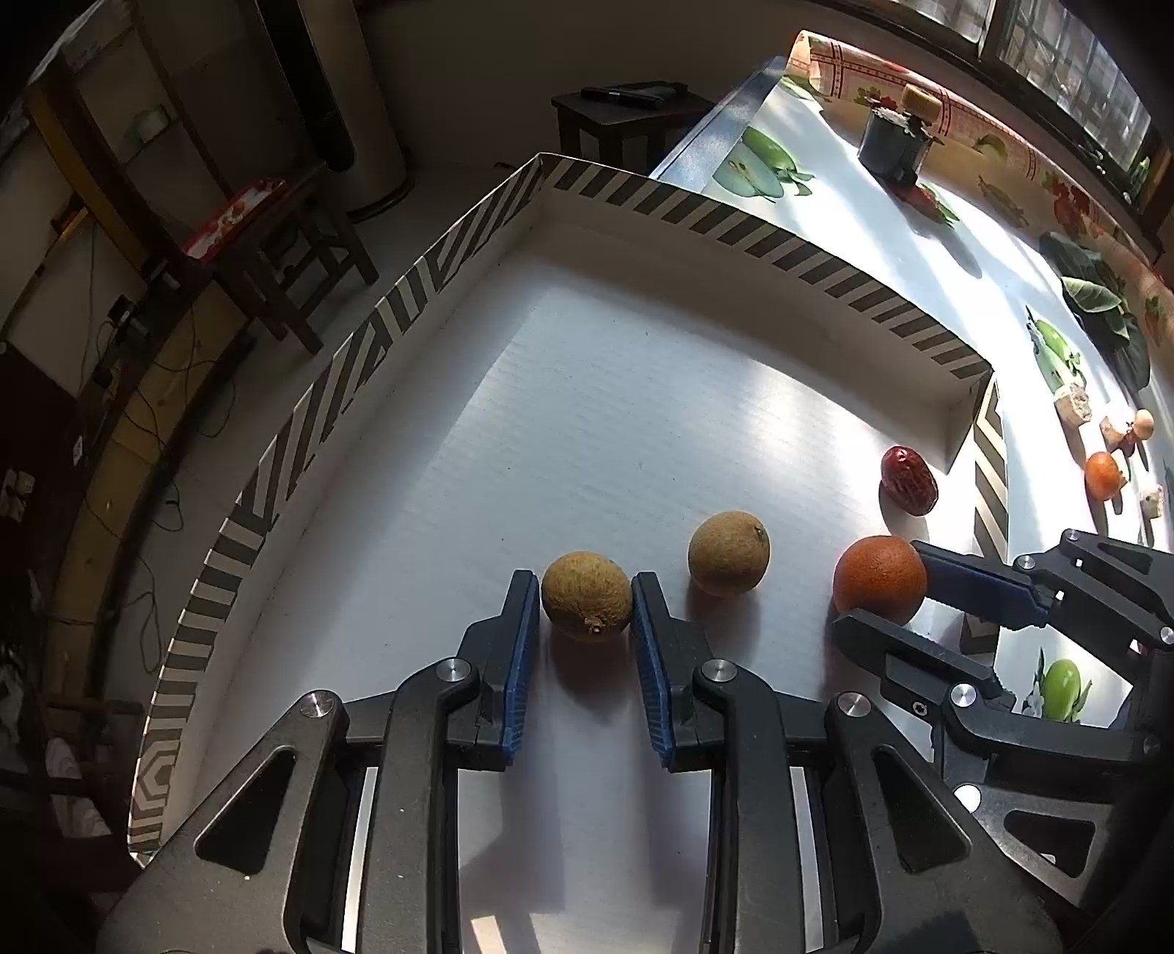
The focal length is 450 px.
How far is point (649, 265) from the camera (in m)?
0.180
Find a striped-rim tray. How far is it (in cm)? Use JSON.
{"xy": [740, 224], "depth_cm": 15.6}
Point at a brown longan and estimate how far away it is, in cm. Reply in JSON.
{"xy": [585, 595], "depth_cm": 10.8}
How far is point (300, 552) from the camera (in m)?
0.134
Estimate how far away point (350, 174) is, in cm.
121.5
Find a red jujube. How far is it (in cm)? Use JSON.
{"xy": [909, 481], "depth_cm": 12.7}
